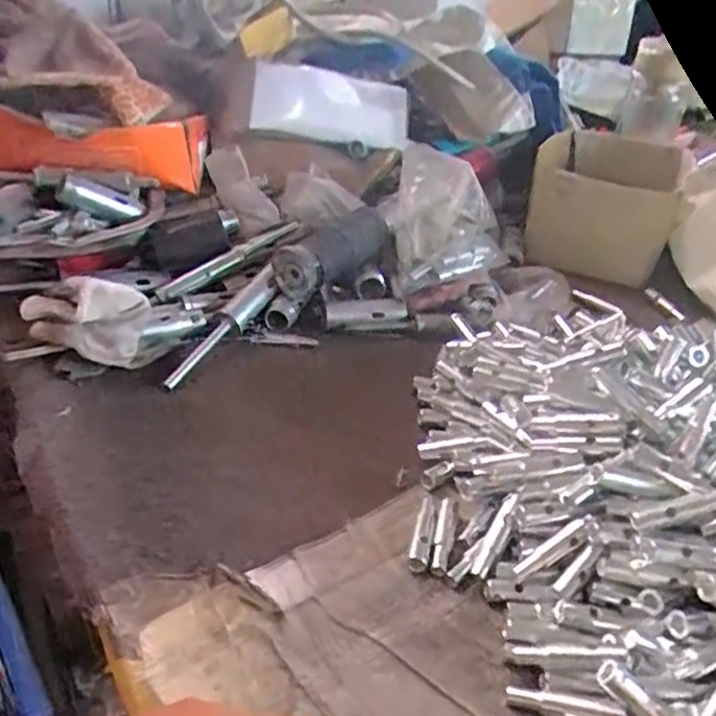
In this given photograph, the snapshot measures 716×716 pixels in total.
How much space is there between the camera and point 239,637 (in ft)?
1.062

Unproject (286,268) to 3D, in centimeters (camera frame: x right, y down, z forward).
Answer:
(-5.8, -7.2, 55.7)

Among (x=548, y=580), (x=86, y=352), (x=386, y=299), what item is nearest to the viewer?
(x=548, y=580)

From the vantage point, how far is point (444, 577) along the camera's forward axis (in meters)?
0.369

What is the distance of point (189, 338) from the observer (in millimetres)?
520

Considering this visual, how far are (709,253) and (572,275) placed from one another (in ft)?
0.408

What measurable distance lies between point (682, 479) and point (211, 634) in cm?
25.7

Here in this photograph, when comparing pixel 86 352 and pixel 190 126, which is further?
pixel 190 126

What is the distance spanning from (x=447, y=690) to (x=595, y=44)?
3.329ft

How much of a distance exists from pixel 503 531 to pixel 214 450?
18.1cm

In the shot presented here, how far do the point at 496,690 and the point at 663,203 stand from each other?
0.518m

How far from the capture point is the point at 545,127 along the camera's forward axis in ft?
2.489

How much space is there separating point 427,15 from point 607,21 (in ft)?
1.492

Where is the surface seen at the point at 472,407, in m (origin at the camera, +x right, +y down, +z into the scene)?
(0.079, 0.034, 0.475)

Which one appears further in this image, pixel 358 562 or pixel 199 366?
pixel 199 366

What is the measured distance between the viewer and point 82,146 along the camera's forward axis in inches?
22.09

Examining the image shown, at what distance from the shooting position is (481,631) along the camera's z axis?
34.6 centimetres

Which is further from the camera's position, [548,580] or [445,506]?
[445,506]

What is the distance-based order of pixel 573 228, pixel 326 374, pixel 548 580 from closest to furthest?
pixel 548 580
pixel 326 374
pixel 573 228

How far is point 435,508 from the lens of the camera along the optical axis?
40.7 centimetres

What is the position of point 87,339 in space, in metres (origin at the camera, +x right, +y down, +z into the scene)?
(-0.185, -0.012, 0.470)

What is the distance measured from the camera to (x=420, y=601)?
35.7 cm

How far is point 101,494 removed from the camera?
1.290ft
